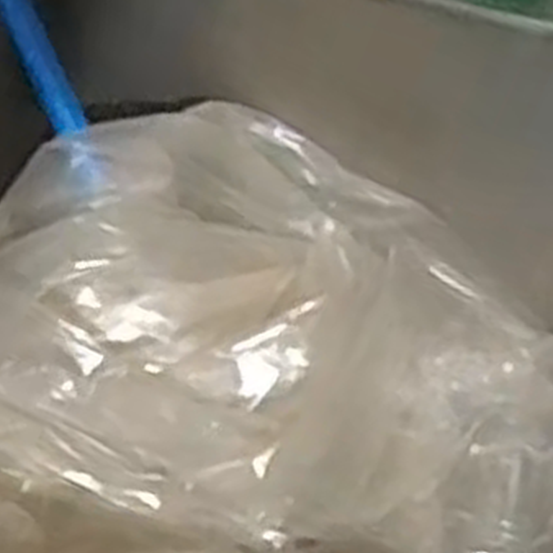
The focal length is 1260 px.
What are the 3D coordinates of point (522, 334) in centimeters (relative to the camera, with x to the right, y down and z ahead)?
(17.9, 4.3, 93.9)

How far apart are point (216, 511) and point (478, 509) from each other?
0.257m

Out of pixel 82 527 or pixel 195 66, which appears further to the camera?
pixel 195 66

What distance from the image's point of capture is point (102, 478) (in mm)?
744

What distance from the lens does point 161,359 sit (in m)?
0.772

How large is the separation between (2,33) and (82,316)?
188mm

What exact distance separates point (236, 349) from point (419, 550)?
197 millimetres

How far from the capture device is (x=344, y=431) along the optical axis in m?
0.834

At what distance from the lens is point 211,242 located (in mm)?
793

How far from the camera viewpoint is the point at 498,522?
91.7 cm

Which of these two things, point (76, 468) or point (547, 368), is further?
point (547, 368)

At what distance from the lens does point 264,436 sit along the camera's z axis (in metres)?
0.772

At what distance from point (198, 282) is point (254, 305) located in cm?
3.9

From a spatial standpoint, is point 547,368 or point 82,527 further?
point 547,368

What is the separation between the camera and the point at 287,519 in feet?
2.628

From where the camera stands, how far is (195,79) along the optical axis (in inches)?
35.52

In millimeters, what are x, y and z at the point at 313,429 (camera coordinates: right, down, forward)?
(24, 99, 815)

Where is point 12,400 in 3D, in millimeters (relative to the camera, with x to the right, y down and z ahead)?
(-145, 68, 685)

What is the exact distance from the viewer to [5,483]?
75.1 centimetres

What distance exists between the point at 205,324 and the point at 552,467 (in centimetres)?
30.4

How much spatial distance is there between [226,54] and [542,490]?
0.387m
